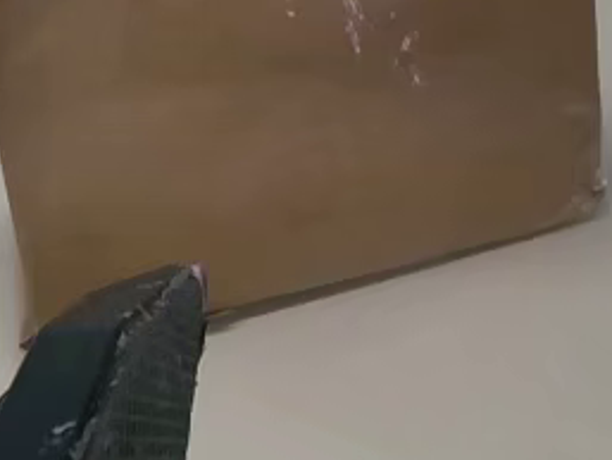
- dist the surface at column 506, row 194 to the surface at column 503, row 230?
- My estimate is 1.4 centimetres.
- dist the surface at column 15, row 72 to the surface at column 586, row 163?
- My estimate is 19.6 centimetres.
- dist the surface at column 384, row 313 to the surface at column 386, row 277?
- My estimate is 2.1 centimetres.
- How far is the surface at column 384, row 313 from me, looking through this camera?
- Estimated at 30.3 centimetres.
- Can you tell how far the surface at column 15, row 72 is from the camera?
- 26.0 centimetres or so.
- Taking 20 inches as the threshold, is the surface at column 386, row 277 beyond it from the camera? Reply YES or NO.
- NO.
